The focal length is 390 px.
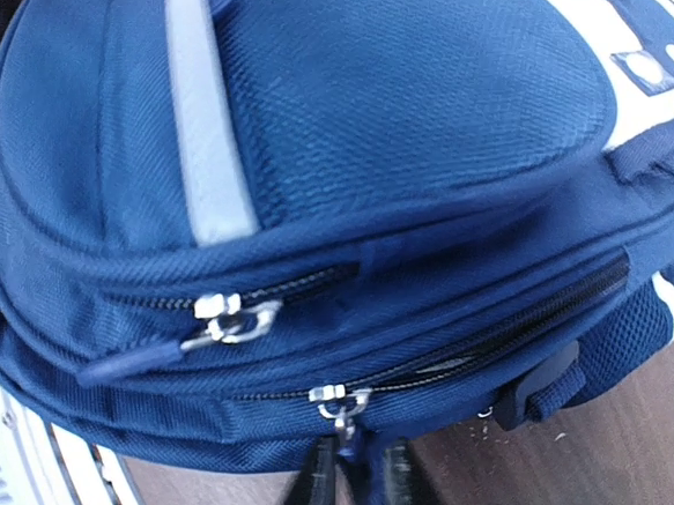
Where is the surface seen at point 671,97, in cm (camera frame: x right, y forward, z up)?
(12.4, 10.0, 5.7)

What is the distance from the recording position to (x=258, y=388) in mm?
77

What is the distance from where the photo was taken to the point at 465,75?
0.075m

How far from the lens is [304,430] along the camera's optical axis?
3.32 inches

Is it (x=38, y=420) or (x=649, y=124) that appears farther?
(x=38, y=420)

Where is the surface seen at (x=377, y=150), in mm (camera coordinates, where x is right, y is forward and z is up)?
(7, 66, 18)

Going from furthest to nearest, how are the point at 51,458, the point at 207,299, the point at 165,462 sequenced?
the point at 51,458
the point at 165,462
the point at 207,299

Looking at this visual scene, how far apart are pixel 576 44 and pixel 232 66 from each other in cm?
8.6

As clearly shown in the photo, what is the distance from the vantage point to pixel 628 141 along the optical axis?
0.094m

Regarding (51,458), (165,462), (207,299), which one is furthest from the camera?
(51,458)

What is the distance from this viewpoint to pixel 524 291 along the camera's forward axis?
0.086 m

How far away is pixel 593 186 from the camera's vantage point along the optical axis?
0.093m

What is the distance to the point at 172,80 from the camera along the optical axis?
0.220 ft

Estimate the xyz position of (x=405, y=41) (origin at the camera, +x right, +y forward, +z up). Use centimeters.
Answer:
(1.5, 7.9, 4.8)

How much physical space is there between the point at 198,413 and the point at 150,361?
0.024 metres

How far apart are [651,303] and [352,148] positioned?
0.152 meters

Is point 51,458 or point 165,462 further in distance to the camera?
point 51,458

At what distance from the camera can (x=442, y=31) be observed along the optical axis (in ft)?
0.264

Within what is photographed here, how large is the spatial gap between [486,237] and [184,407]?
8.0 centimetres

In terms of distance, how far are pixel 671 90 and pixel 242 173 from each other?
0.155 metres

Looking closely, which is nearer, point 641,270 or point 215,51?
point 215,51

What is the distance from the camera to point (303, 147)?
65 millimetres
